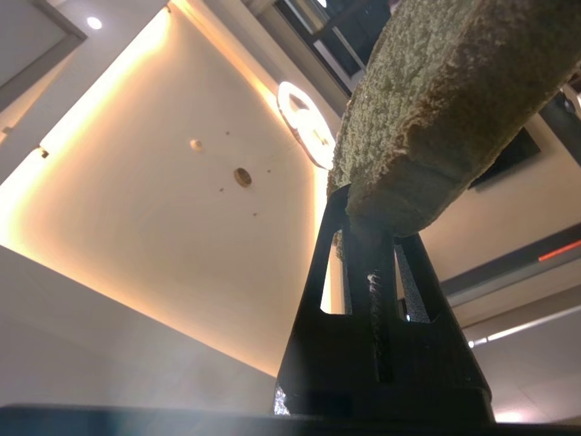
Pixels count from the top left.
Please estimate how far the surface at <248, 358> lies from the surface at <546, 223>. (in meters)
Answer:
About 2.488 m.
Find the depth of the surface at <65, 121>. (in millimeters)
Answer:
About 2303 mm.
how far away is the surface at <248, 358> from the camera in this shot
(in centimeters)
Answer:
About 248.3 cm.
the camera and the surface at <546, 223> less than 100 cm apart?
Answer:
No.
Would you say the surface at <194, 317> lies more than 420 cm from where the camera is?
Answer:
No.
